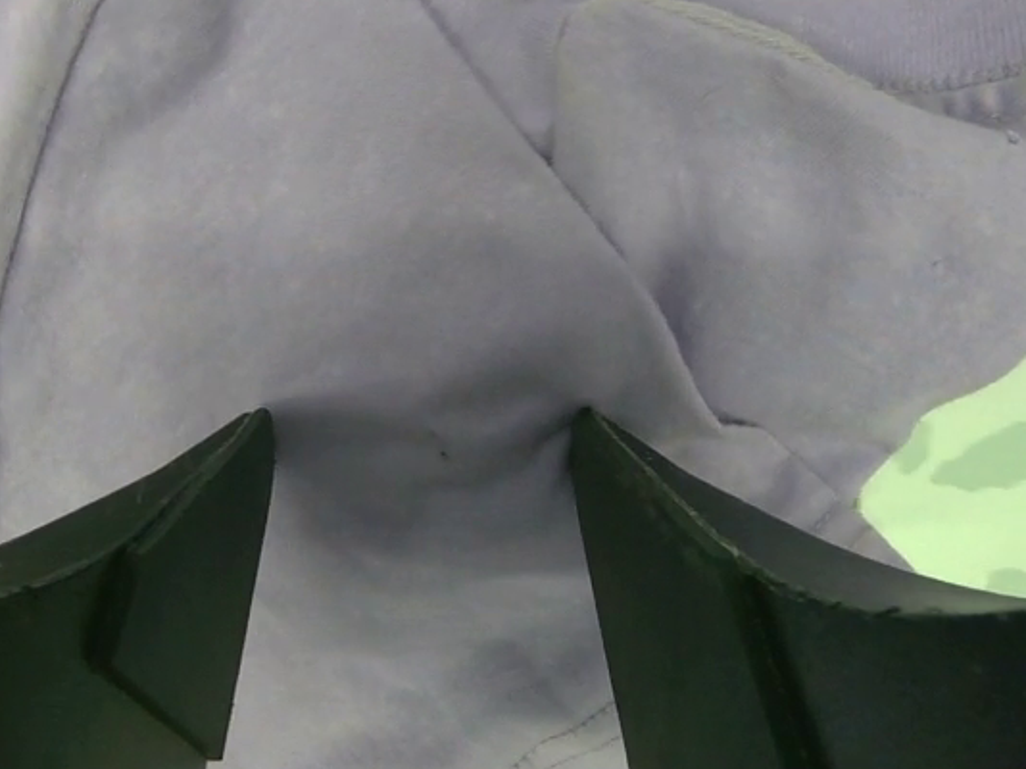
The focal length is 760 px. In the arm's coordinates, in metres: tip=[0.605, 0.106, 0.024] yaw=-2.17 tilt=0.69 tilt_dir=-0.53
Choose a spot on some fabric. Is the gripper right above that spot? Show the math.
Fabric: pixel (177, 147)
Spot straight below the gripper: (419, 423)
Offset right in the picture ≈ -0.046 m
Offset up in the picture ≈ 0.053 m
Picture right, in the arm's axes = (cos(yaw), sin(yaw)) = (cos(-2.17), sin(-2.17)) = (-0.564, -0.826)
Picture up, in the arm's axes = (-sin(yaw), cos(yaw)) = (0.826, -0.564)
Move = offset right * picture right + offset up * picture up = -0.046 * (-0.564, -0.826) + 0.053 * (0.826, -0.564) = (0.070, 0.008) m
Target = tip + move = (0.605, 0.106) + (0.070, 0.008) = (0.675, 0.114) m
Length of the move = sqrt(0.070^2 + 0.008^2) = 0.070 m
Lined up (within 0.02 m)? 0.070 >= 0.02, so no
